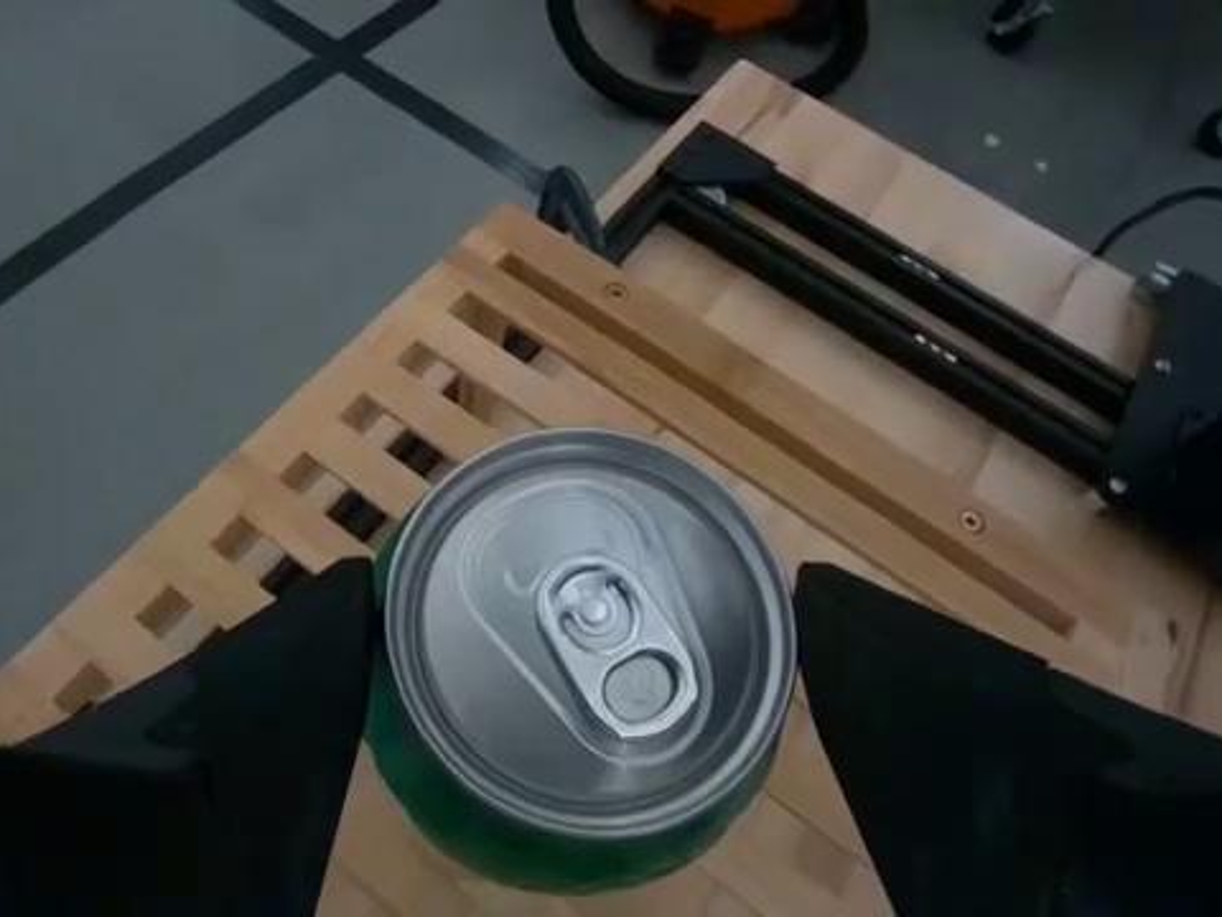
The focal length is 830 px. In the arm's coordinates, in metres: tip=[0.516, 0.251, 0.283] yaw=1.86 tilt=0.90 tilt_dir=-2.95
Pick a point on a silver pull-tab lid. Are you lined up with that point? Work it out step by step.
Silver pull-tab lid: at (607, 627)
Where the gripper would land, going straight down: (606, 611)
Offset right in the picture ≈ 0.000 m
Offset up in the picture ≈ -0.005 m
Picture right, in the arm's axes = (cos(yaw), sin(yaw)) = (cos(1.86), sin(1.86)) = (-0.285, 0.958)
Picture up, in the arm's axes = (-sin(yaw), cos(yaw)) = (-0.958, -0.285)
Move = offset right × picture right + offset up × picture up = 0.000 × (-0.285, 0.958) + (-0.005) × (-0.958, -0.285) = (0.005, 0.001) m
Goal = tip + move = (0.516, 0.251) + (0.005, 0.001) = (0.521, 0.252) m
Distance to move = √(0.005² + 0.001²) = 0.005 m
Lined up (within 0.02 m)? 0.005 < 0.02, so yes
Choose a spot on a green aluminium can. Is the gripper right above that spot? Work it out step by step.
Green aluminium can: at (584, 683)
Where the gripper would land, going straight down: (606, 611)
Offset right in the picture ≈ -0.003 m
Offset up in the picture ≈ -0.012 m
Picture right, in the arm's axes = (cos(yaw), sin(yaw)) = (cos(1.86), sin(1.86)) = (-0.285, 0.958)
Picture up, in the arm's axes = (-sin(yaw), cos(yaw)) = (-0.958, -0.285)
Move = offset right × picture right + offset up × picture up = -0.003 × (-0.285, 0.958) + (-0.012) × (-0.958, -0.285) = (0.012, 0.001) m
Goal = tip + move = (0.516, 0.251) + (0.012, 0.001) = (0.528, 0.252) m
Distance to move = √(0.012² + 0.001²) = 0.012 m
Lined up (within 0.02 m)? 0.012 < 0.02, so yes
